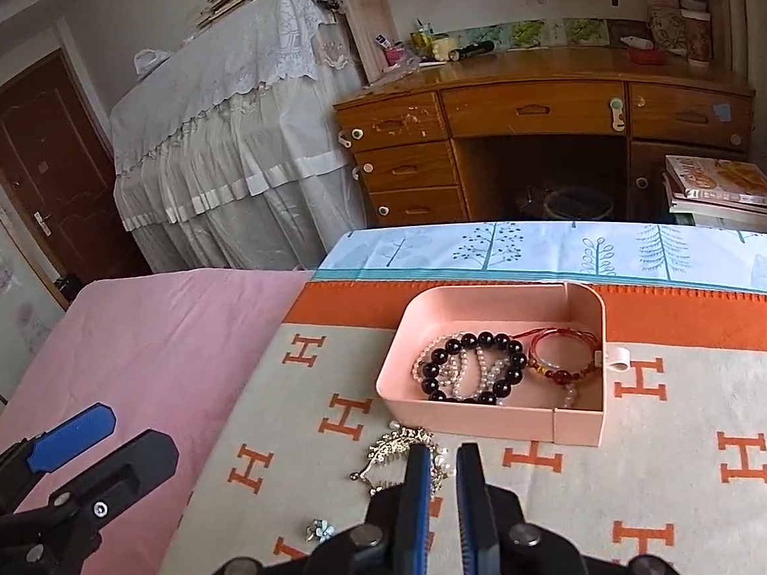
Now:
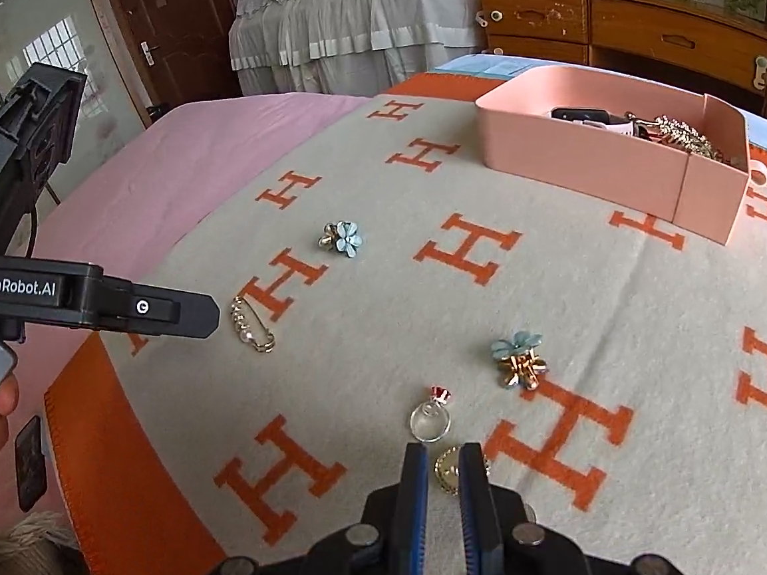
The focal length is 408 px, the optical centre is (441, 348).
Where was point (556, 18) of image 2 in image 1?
[413, 122]
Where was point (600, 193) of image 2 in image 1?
[491, 435]
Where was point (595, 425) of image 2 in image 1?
out of view
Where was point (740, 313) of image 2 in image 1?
[610, 512]
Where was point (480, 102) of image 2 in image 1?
[378, 384]
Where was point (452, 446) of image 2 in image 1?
out of view
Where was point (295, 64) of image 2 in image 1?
[183, 219]
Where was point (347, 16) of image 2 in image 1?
[219, 165]
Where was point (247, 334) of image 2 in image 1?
out of view
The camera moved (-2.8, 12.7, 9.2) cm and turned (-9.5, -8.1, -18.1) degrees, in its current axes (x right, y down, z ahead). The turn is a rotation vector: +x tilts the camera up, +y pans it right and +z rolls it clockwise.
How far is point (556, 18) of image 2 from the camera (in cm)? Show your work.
Match in image 1: (413, 122)
Lens distortion: too large to triangulate
Depth by eye ≈ 79.8 cm
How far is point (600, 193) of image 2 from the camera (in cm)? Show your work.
Match in image 1: (491, 435)
Lens distortion: too large to triangulate
Depth by eye ≈ 22.0 cm
